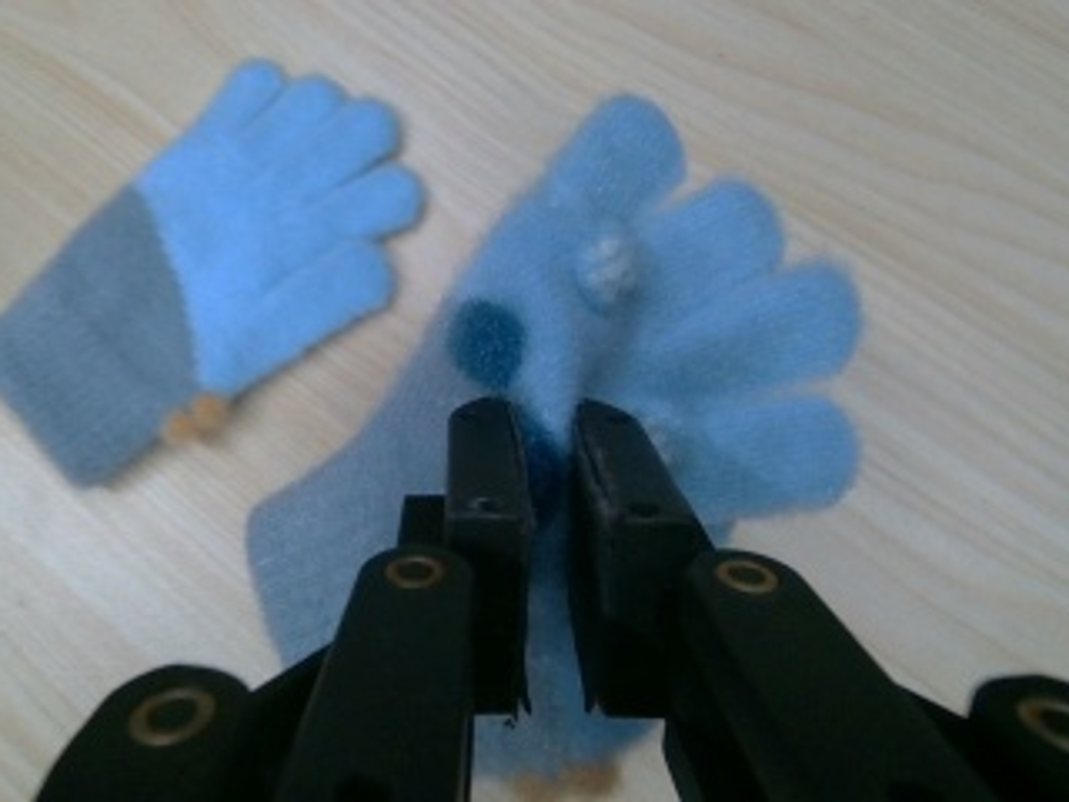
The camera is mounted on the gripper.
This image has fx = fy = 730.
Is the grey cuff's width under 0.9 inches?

No

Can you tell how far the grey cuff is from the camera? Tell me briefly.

7.7 inches.

